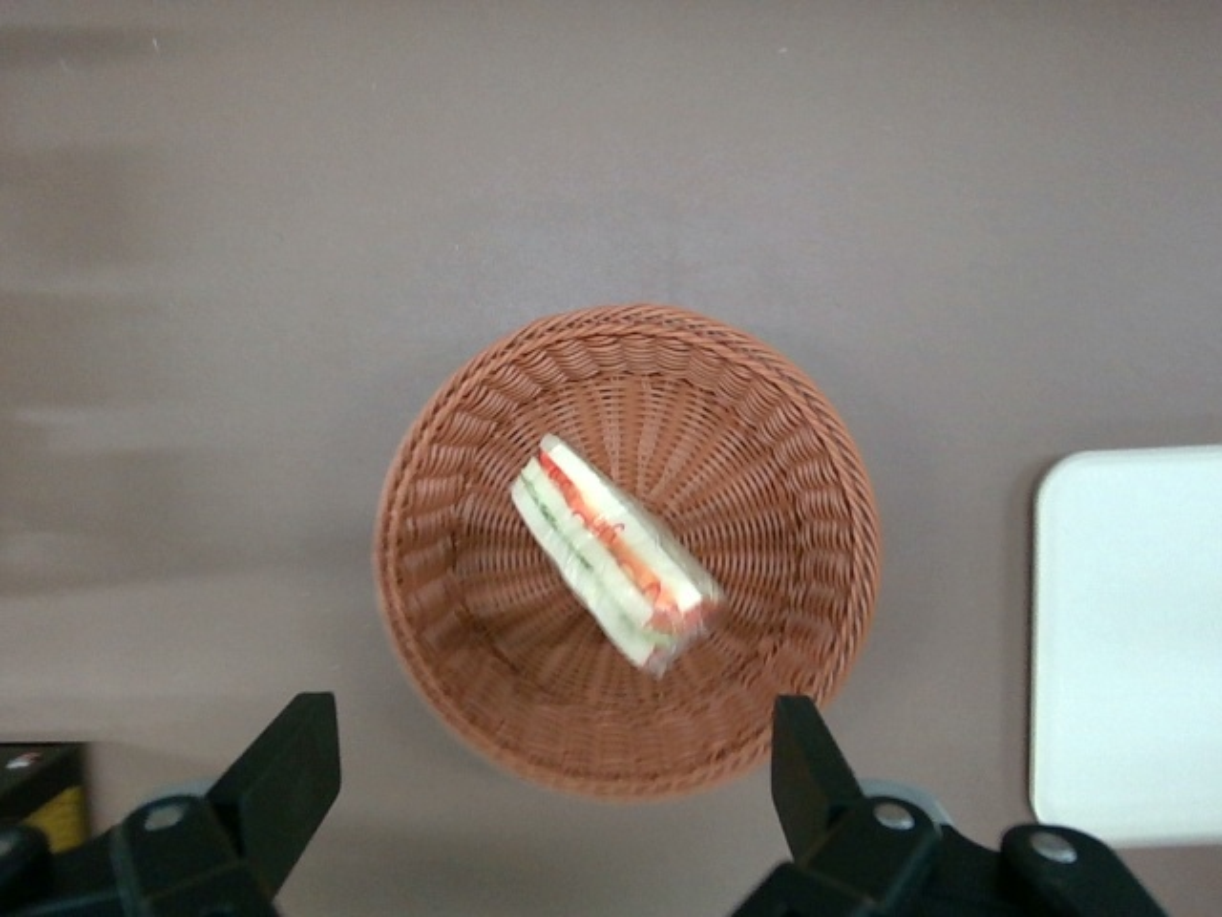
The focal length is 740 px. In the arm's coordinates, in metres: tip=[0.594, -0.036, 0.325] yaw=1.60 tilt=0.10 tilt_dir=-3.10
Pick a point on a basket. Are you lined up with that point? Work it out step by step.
Basket: pixel (697, 419)
Where the gripper would land: (592, 534)
Gap right in the picture ≈ 0.065 m
Gap up in the picture ≈ 0.061 m
Picture right, in the arm's axes = (cos(yaw), sin(yaw)) = (cos(1.60), sin(1.60)) = (-0.029, 1.000)
Picture up, in the arm's axes = (-sin(yaw), cos(yaw)) = (-1.000, -0.029)
Move = gap right × picture right + gap up × picture up = 0.065 × (-0.029, 1.000) + 0.061 × (-1.000, -0.029) = (-0.063, 0.063) m
Goal = tip + move = (0.594, -0.036) + (-0.063, 0.063) = (0.531, 0.027) m
Distance to move = √((-0.063)² + 0.063²) = 0.089 m
Lined up (within 0.02 m)? 0.089 ≥ 0.02, so no
